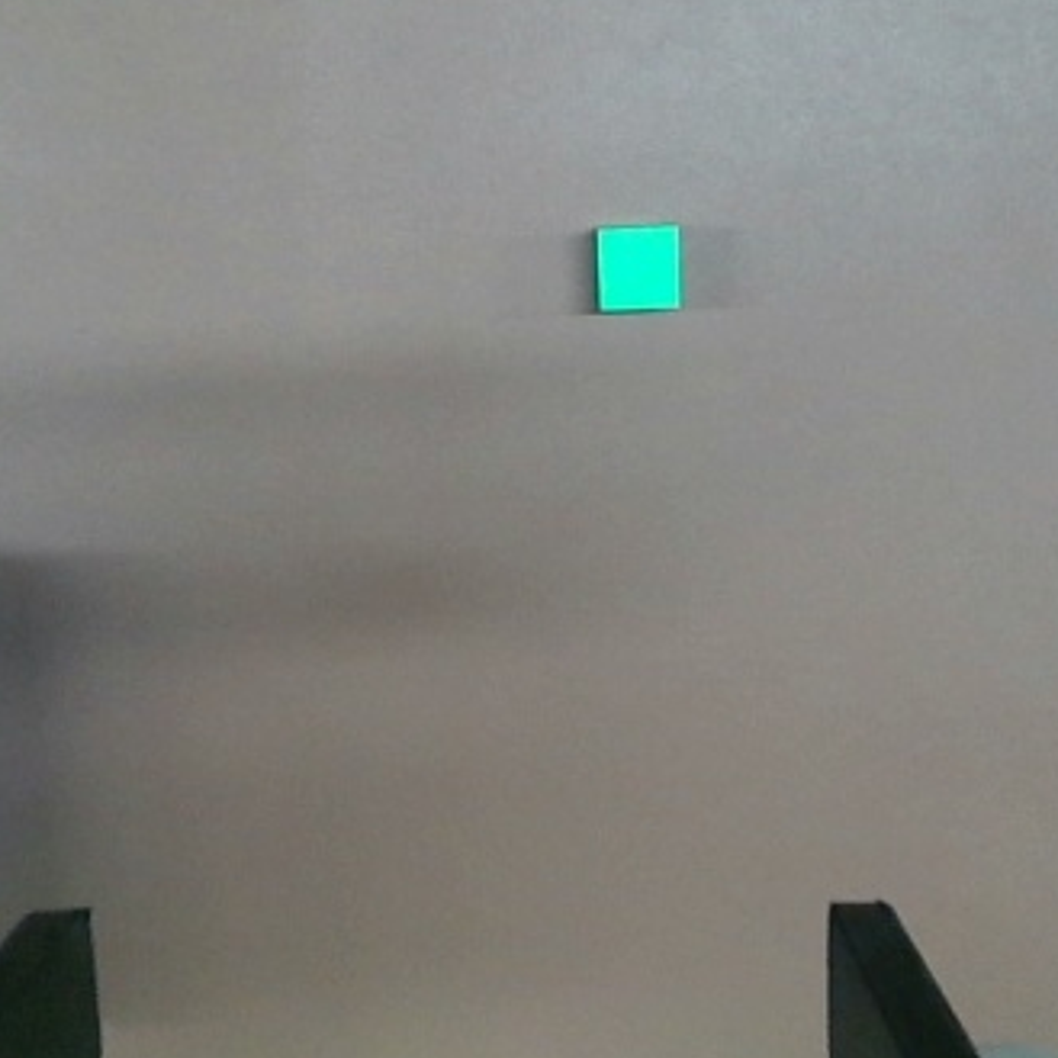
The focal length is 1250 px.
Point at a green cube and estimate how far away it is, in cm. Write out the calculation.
Pixel: (635, 258)
Endpoints: (596, 270), (680, 270)
Apparent size = 680 - 596 = 84 px
True size ~ 3.7 cm
Distance = focal length * true size / apparent size = 1250 * 3.7 / 84 = 55.1 cm
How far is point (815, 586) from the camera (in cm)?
60.2
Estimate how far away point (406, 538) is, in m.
0.60
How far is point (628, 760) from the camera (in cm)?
62.8
